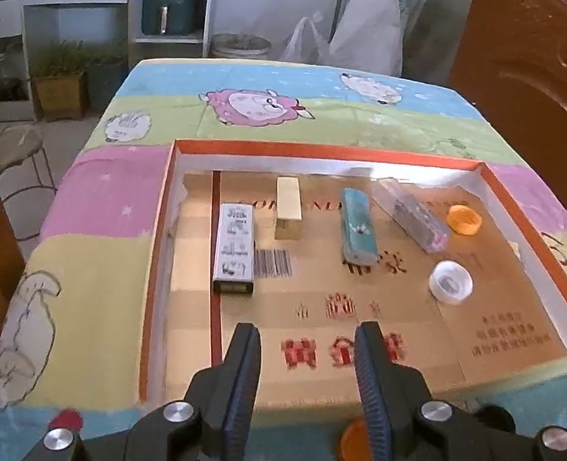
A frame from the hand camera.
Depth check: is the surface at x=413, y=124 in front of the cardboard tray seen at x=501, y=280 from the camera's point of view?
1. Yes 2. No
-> 2
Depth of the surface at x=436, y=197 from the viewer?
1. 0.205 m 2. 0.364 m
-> 2
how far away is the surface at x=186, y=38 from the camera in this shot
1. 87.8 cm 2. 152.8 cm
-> 2
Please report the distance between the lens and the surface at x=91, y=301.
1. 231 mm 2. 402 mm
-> 1
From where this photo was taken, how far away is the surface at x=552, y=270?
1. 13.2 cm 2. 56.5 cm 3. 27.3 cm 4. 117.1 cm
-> 3
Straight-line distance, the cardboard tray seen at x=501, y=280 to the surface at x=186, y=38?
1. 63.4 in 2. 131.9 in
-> 1
